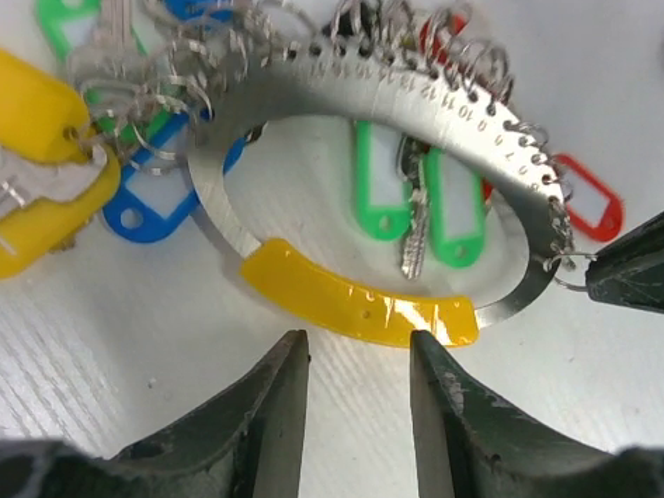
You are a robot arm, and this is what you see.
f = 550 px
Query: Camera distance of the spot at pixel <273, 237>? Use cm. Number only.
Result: 17.6
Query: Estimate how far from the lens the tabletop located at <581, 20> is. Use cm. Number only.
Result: 22.7
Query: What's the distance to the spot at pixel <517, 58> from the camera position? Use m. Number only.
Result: 0.214
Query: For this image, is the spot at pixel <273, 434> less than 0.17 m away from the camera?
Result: Yes
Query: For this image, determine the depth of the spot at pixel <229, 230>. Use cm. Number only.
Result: 16.8
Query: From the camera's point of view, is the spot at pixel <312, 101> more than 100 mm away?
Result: Yes
